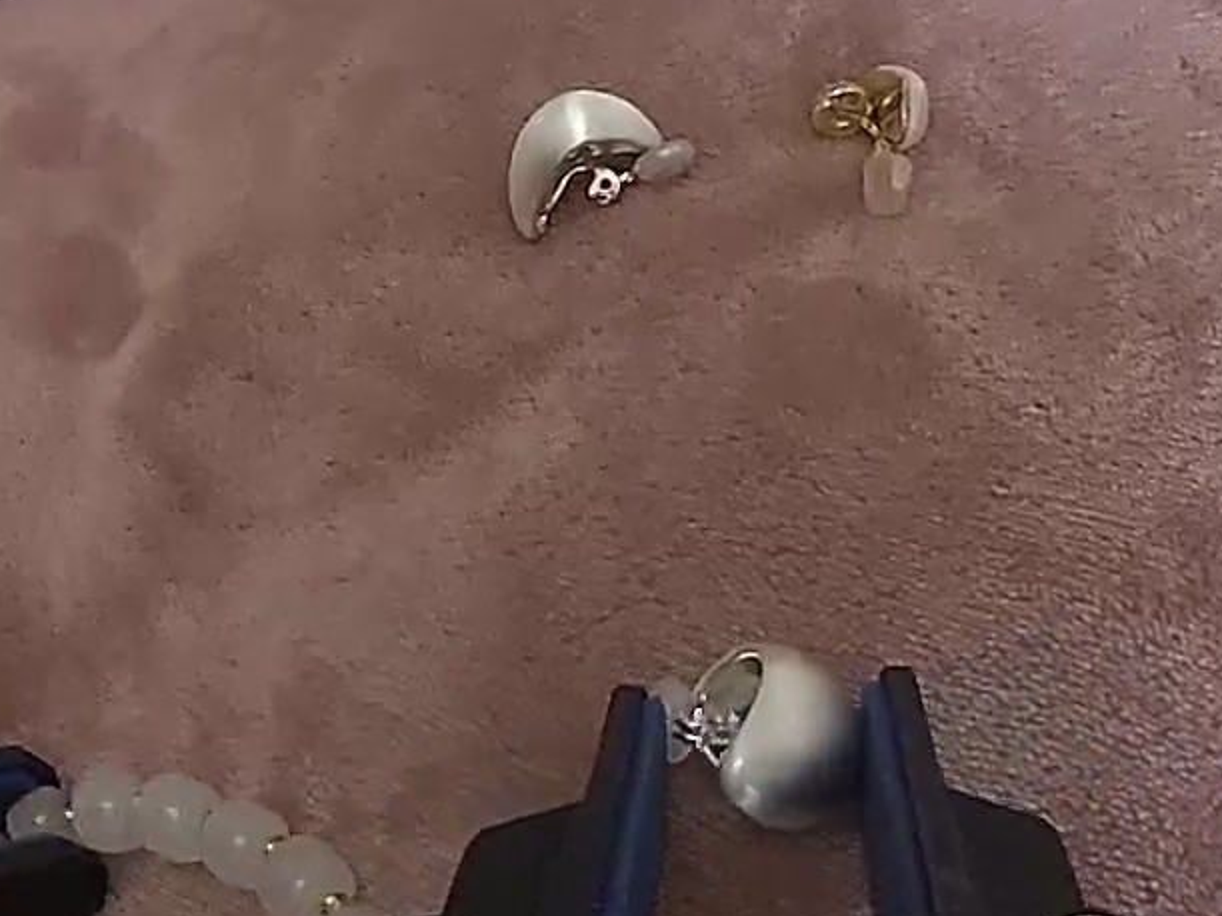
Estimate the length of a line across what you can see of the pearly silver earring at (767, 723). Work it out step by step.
Actual size ≈ 1.6 cm
Opposite edges: (721, 785), (815, 661)
Size in pixels = √((815 - 721)² + (785 - 661)²) = 156 px
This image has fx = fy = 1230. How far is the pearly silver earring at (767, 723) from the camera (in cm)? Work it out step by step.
Distance = focal length · actual size / size in pixels = 1230 · 1.6 / 156 = 12.6 cm
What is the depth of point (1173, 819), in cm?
11.7
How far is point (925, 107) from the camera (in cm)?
18.3
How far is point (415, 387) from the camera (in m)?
0.168
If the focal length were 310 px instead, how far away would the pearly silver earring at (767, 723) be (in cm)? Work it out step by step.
Distance = focal length · actual size / size in pixels = 310 · 1.6 / 156 = 3.2 cm
